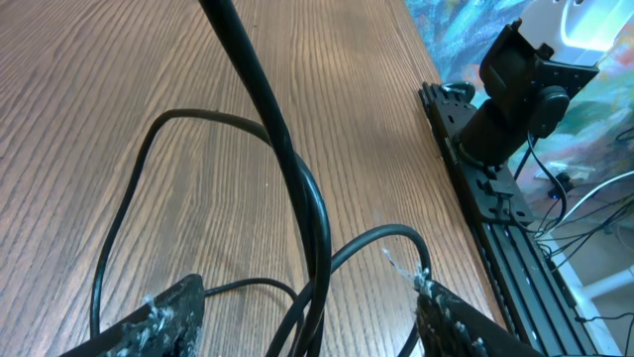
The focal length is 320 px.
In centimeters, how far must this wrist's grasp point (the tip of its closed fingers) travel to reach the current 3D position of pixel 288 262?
19.4

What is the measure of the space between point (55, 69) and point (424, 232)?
0.444 meters

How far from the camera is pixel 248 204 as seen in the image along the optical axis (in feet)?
1.015

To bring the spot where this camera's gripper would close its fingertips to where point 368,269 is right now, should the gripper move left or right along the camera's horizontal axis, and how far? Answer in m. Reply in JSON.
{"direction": "right", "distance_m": 0.047}

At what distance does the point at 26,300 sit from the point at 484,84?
43.7 centimetres

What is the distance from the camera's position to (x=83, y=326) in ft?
0.718

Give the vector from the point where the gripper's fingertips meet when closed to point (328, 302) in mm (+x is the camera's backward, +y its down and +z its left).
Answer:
(-174, 70, -10)

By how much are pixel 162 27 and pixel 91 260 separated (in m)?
0.353

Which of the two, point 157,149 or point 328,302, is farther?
point 157,149

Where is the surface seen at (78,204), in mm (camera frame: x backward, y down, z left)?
(-270, 22, 203)

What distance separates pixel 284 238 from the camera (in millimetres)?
297

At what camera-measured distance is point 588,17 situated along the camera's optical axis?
24.8 cm

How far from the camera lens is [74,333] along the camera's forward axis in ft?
0.707

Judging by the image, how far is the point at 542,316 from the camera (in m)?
0.288

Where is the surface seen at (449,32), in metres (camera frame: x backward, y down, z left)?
(-0.889, -0.408, -0.364)

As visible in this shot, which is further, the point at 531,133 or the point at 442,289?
the point at 531,133

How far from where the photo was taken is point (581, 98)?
110.1 cm

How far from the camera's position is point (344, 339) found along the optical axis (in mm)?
254

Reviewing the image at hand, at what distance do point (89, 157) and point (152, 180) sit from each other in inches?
2.50

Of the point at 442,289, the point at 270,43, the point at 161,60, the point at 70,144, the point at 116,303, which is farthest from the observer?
the point at 270,43

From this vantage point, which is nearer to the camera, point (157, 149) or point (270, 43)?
point (157, 149)

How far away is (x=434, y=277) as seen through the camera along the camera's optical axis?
0.310 metres

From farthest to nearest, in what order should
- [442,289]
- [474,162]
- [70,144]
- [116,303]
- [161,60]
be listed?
[161,60]
[474,162]
[70,144]
[116,303]
[442,289]

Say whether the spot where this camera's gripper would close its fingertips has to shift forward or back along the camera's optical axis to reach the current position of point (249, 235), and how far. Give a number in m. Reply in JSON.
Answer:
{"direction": "forward", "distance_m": 0.195}

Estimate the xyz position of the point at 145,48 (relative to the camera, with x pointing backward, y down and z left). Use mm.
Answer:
(-417, -171, 226)

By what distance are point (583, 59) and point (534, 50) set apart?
3.9cm
